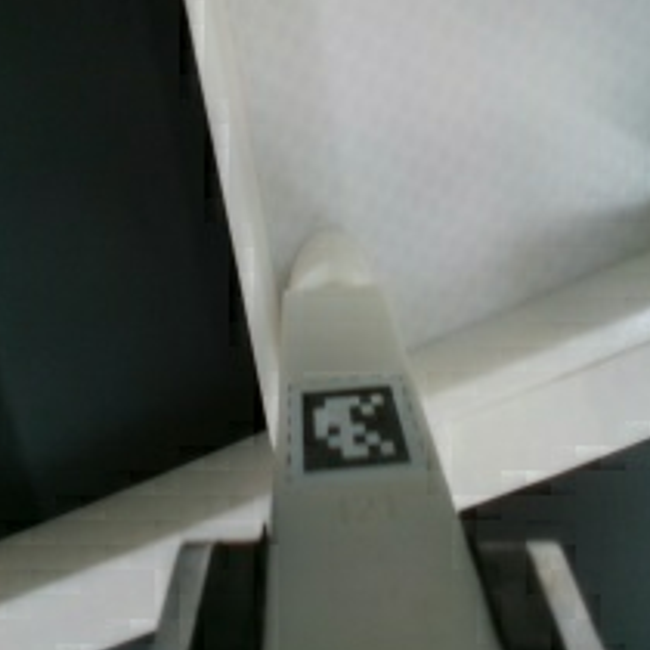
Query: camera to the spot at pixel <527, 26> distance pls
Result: about 6.8 inches
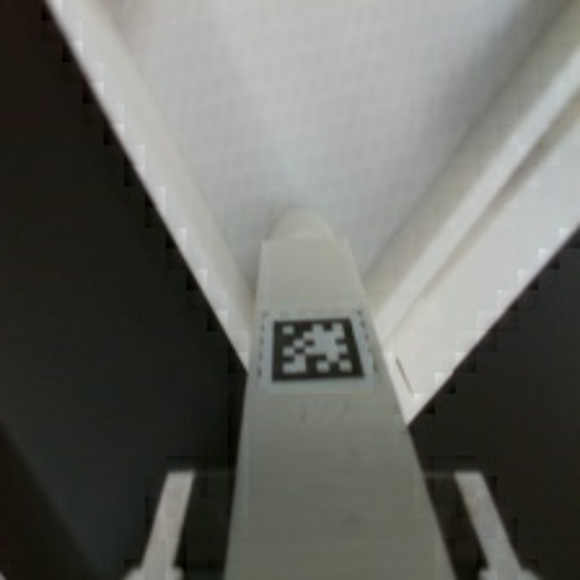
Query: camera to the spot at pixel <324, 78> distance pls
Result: about 6.5 inches
